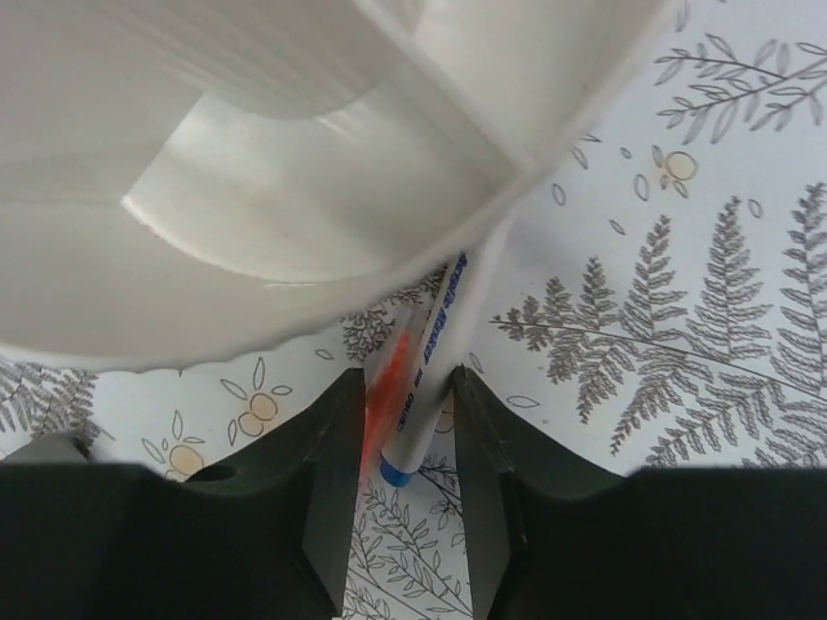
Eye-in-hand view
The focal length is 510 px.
(1) Measure how far the pink-orange pen at (384, 388) is from the gripper's fingertips.
Solution: 0.4 inches.
